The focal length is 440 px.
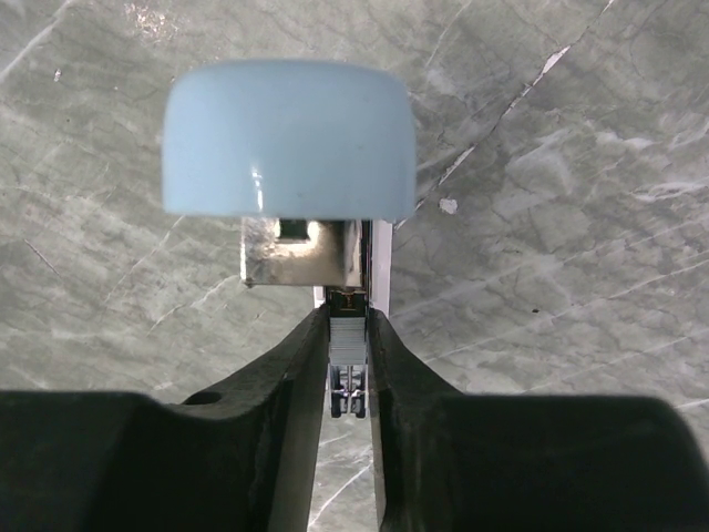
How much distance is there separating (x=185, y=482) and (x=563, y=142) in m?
0.149

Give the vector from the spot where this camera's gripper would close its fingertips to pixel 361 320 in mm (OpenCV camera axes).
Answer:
(5, 1, 1)

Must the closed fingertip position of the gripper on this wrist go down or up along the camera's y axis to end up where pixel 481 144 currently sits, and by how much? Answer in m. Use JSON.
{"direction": "up", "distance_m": 0.059}

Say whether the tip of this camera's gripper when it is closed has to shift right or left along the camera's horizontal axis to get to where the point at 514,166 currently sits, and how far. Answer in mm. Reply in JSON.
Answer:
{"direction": "right", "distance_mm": 58}

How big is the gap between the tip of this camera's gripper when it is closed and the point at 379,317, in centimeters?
2.1

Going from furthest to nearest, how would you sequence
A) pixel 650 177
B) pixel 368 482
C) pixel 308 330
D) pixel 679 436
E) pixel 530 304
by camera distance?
pixel 368 482 → pixel 530 304 → pixel 650 177 → pixel 308 330 → pixel 679 436

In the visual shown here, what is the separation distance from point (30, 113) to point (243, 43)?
8.3 centimetres

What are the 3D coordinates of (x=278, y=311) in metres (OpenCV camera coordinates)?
(-0.036, 0.021, 0.188)

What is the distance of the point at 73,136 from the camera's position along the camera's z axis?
157 mm

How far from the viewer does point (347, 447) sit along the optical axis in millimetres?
226

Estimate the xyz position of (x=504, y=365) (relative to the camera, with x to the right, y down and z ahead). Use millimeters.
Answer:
(63, 45, 194)

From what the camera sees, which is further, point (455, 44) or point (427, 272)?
point (427, 272)

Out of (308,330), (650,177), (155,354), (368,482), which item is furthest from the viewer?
(368,482)

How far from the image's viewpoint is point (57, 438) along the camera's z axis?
33 mm

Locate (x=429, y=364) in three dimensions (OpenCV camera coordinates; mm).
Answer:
(30, 45, 196)

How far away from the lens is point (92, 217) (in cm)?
17.2

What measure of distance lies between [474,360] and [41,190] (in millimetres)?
191

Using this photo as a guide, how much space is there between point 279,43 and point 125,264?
11.0cm

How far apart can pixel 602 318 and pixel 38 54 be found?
230 mm

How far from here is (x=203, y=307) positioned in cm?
19.0

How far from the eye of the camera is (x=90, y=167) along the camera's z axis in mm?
162

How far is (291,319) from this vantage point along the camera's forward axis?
7.46 inches

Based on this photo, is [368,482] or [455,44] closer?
[455,44]

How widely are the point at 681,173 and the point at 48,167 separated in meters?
0.230

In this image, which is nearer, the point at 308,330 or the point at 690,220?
the point at 308,330

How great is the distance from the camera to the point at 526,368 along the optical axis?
0.636ft

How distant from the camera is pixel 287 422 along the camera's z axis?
0.072 m
